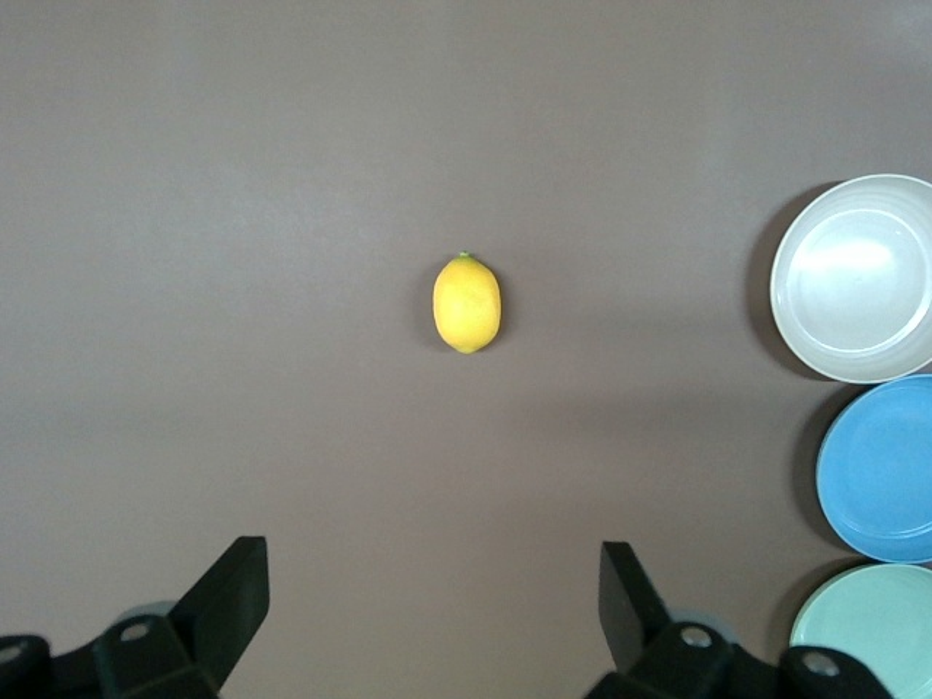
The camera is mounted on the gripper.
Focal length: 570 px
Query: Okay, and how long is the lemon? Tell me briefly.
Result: Roughly 3.7 inches.
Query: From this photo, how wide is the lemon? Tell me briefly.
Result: Somewhere near 2.4 inches.
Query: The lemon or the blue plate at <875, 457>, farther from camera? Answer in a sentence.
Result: The blue plate is further away.
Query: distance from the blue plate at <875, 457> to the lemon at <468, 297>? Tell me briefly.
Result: Straight line: 17.9 inches.
